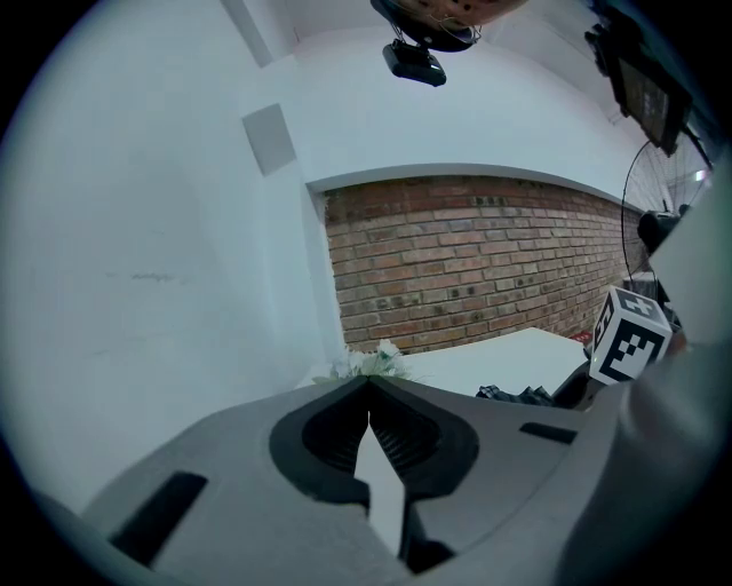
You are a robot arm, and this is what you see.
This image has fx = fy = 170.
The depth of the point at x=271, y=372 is 43.7cm.
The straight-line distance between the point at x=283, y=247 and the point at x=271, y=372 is 39.0cm.
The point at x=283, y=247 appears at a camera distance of 52.5cm.
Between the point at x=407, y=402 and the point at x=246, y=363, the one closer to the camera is the point at x=407, y=402.
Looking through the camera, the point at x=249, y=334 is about 39.2cm away.
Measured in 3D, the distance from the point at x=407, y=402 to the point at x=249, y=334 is 45.5cm.
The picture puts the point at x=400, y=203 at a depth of 69.8cm.
